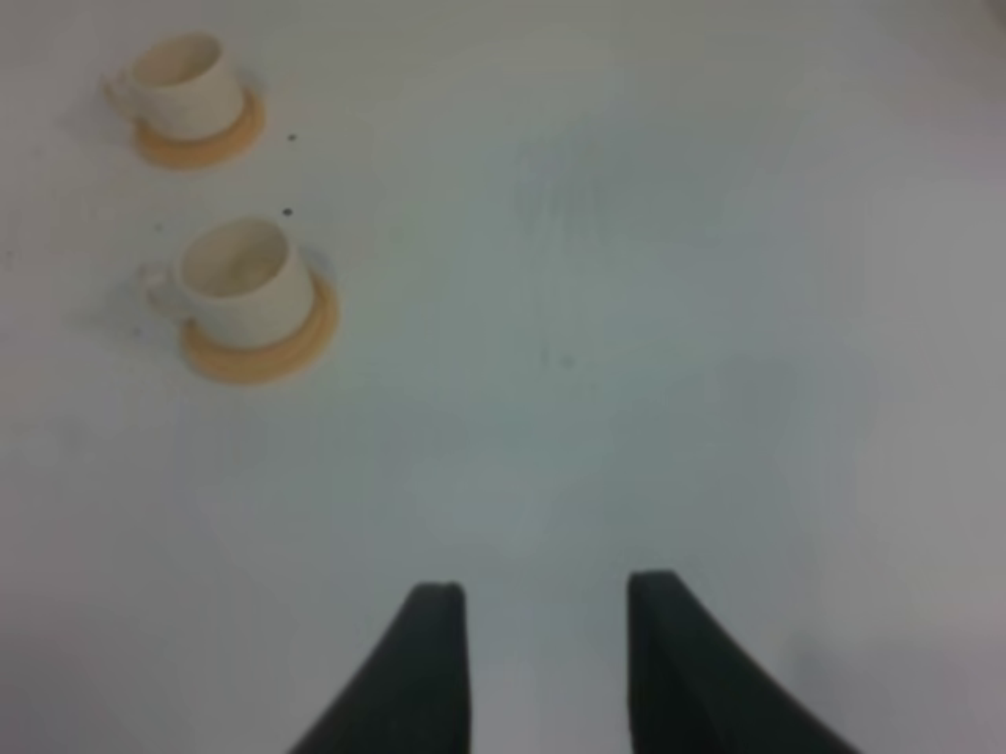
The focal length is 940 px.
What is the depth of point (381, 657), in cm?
9.6
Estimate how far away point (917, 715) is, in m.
0.35
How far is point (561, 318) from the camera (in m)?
0.48
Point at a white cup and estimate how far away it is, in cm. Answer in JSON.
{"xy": [242, 281], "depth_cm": 48.1}
